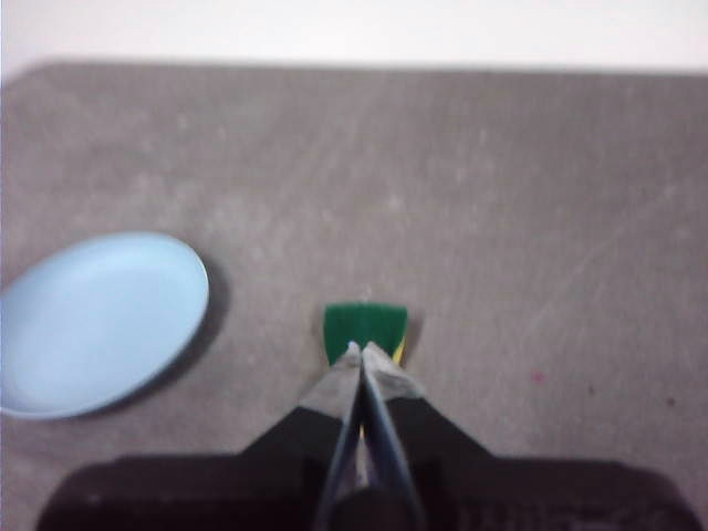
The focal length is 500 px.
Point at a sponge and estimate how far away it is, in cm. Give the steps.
Position in the image: (365, 325)
Edges: (323, 333), (406, 333)
Size in the image = 406 − 323 = 83 px
True size ≈ 6.5 cm
Distance = focal length × true size / size in the image = 500 × 6.5 / 83 = 39.2 cm
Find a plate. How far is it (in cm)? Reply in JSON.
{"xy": [101, 321], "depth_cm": 45.4}
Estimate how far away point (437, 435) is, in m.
0.09
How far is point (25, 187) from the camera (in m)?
0.63
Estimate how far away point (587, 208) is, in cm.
50.5
